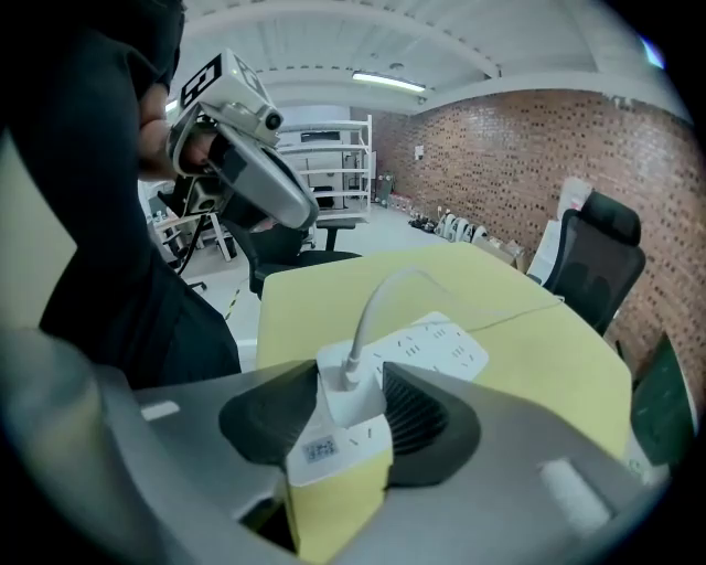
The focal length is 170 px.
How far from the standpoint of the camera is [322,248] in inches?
88.27

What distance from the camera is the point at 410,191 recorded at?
353.5 cm

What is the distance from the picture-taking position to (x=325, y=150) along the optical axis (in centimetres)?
261.4

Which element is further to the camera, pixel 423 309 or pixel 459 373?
pixel 423 309

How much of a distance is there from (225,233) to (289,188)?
2.903m

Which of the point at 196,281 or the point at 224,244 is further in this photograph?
the point at 224,244

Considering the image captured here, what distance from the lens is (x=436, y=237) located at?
2567 mm

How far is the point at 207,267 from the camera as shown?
1.868 meters

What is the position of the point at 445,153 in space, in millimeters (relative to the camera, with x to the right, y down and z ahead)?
(1720, -2318, 2368)

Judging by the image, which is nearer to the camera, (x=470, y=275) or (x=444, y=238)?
(x=470, y=275)

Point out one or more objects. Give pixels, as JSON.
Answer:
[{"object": "white charger", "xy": [351, 401]}]

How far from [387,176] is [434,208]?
1897mm

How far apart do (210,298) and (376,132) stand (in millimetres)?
5938

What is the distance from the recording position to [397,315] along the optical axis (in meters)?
0.245

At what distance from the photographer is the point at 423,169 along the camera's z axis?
2995 mm

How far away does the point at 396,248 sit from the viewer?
221.9 centimetres

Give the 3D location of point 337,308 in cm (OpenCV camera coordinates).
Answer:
(-2.2, 4.4, 25.9)

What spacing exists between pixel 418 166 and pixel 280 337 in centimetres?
417.2
